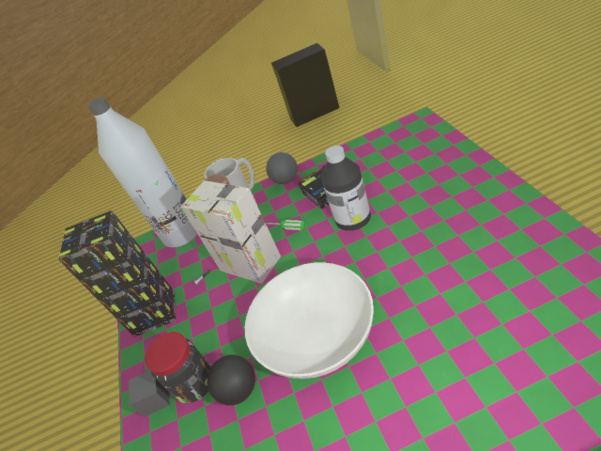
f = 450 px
Input: Work out which of the ball at pixel (231, 380) and the screwdriver at pixel (290, 225) is closer to the camera.
Output: It's the ball.
Input: Could you estimate how far the jar at pixel (178, 366) is from the camera? No need to be exact.
Output: Close to 0.60 meters.
Input: For point (229, 209) and point (66, 354), which is farther from the camera?
Output: Point (66, 354), I'd say.
Input: What distance is the box at pixel (118, 273) from the camera at? No need to be exact.
Output: About 0.69 meters from the camera.
